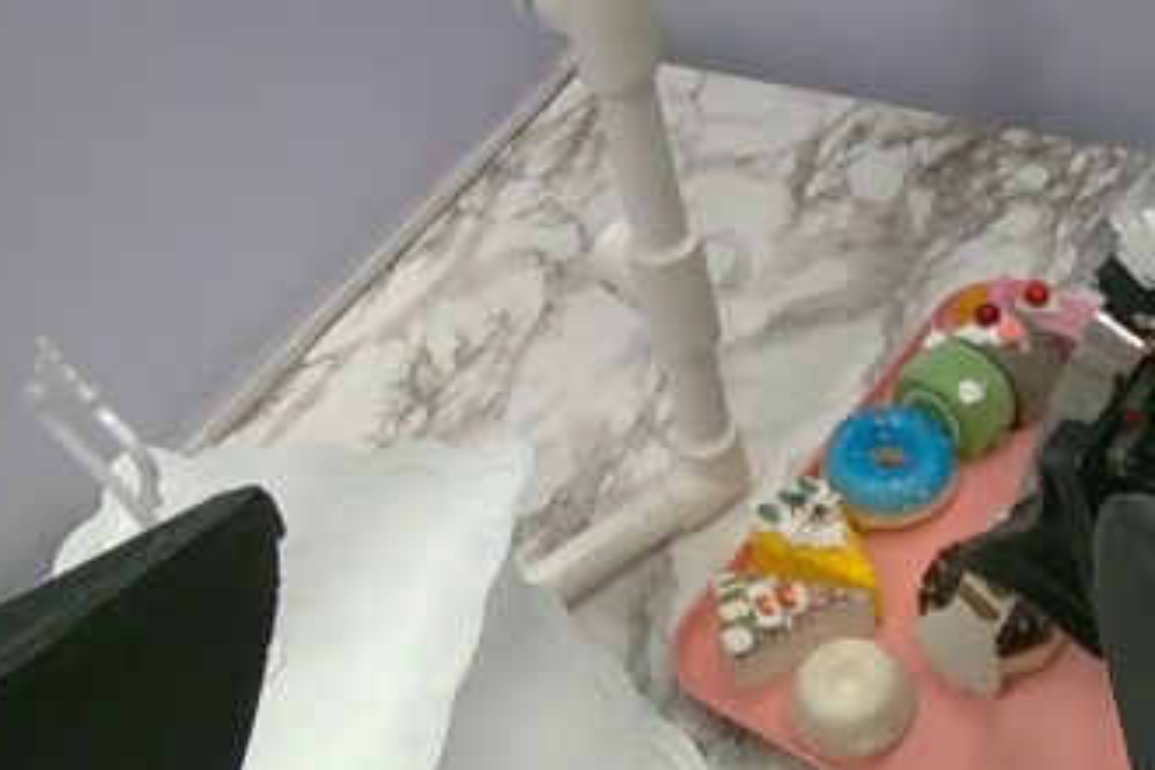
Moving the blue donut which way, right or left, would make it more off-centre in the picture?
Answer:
right
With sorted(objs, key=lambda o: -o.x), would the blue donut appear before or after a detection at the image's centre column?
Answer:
before
